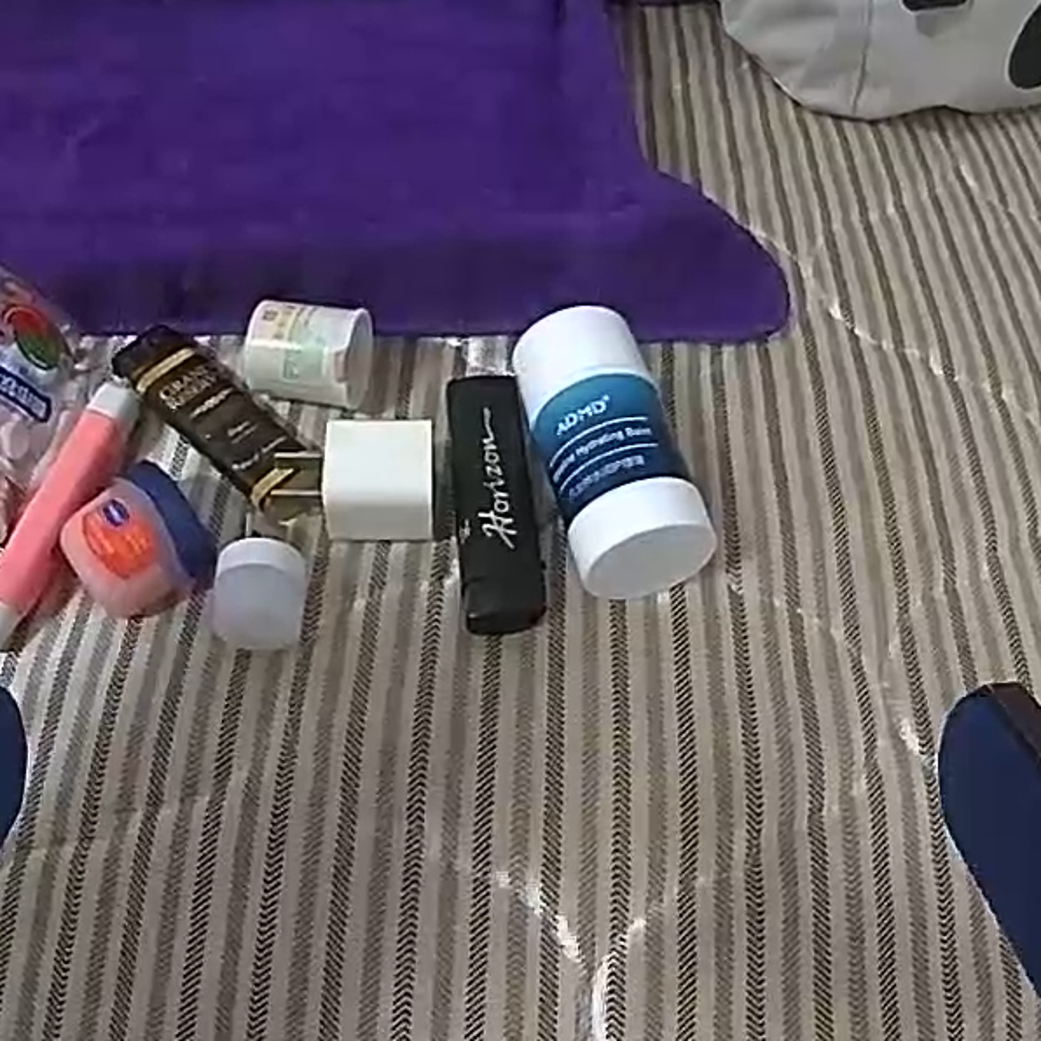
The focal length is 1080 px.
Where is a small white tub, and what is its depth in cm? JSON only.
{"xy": [311, 344], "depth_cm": 30.1}
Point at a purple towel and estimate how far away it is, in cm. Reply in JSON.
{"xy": [217, 131], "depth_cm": 40.0}
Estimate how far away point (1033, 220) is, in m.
0.39
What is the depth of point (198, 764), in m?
0.24
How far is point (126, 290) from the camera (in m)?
0.32
